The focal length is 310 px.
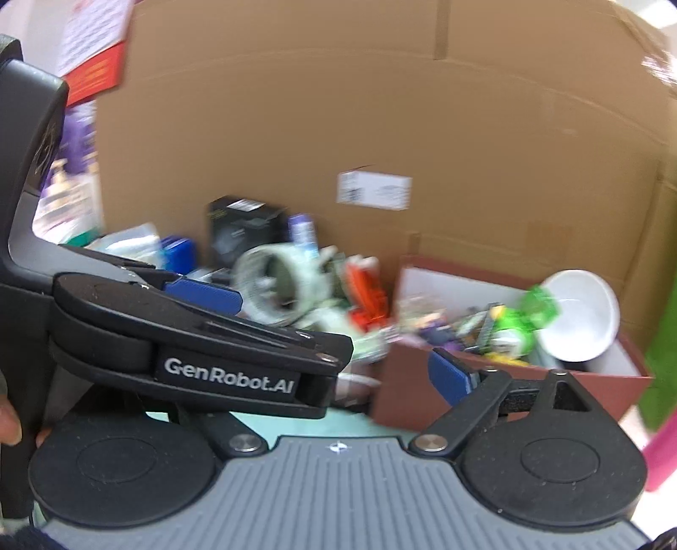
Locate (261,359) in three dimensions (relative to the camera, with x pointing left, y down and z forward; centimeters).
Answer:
(2.1, 2.2, 8.0)

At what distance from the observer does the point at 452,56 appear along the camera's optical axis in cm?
25.2

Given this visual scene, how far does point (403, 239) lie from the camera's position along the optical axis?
0.359 m

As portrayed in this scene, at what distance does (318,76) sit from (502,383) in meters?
0.348

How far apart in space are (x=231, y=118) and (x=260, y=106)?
0.048 meters

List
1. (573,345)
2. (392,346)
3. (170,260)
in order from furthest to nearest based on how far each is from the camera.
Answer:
(170,260)
(573,345)
(392,346)

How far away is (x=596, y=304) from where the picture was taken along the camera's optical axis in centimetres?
27.8

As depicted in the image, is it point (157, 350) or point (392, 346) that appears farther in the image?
point (392, 346)

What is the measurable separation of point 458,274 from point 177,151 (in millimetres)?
439

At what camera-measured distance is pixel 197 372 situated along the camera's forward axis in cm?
7.1

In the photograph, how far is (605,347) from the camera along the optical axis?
247mm

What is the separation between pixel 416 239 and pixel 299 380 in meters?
0.294

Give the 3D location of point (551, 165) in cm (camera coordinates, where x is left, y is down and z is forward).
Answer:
(-23.0, -12.4, 27.2)

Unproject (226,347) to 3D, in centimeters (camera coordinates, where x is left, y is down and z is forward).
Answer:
(2.9, 1.7, 7.4)

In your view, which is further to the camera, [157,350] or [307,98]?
[307,98]

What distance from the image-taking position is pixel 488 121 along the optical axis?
10.78 inches

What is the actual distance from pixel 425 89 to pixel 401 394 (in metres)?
0.298

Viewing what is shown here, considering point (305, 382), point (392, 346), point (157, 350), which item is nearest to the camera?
point (157, 350)

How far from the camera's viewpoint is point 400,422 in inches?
10.23

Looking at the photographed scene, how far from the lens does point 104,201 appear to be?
20.44 inches

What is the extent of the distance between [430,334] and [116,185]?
0.617 m

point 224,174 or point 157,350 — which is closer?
point 157,350

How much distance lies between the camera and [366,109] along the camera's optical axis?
0.304 metres
